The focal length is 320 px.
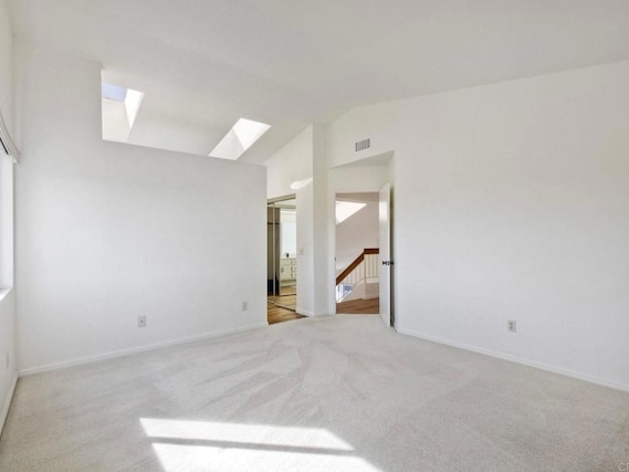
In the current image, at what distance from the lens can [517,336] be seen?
328 centimetres

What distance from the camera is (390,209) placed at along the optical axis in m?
4.74

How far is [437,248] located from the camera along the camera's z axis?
3.93 meters

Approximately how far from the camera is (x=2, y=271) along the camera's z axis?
2.61m

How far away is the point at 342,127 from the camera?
5003 mm

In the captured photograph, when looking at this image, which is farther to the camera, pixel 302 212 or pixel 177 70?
pixel 302 212

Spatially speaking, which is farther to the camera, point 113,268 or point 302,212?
point 302,212

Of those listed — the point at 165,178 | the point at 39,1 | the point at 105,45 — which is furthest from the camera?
the point at 165,178

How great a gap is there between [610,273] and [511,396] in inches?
53.0

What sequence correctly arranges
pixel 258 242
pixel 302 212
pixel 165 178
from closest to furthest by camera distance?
pixel 165 178 → pixel 258 242 → pixel 302 212

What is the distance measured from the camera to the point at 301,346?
3618 mm

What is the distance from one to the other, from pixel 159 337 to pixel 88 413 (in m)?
1.40

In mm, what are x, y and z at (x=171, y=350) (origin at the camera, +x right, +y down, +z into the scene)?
(-1551, 1246, 3427)

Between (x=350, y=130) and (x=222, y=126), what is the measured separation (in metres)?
2.05

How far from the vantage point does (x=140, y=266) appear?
3444mm

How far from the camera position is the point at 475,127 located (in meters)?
3.57

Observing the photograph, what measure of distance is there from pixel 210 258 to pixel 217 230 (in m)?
0.36

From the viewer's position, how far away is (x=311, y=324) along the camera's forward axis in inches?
180

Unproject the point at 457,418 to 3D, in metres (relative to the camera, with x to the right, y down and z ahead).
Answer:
(0.96, 1.23, 2.21)

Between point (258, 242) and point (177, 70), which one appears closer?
point (177, 70)

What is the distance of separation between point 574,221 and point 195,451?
3491 millimetres

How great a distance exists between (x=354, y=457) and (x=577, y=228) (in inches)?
107

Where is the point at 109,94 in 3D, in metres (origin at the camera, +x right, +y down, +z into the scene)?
(-3.04, -2.10, 4.65)
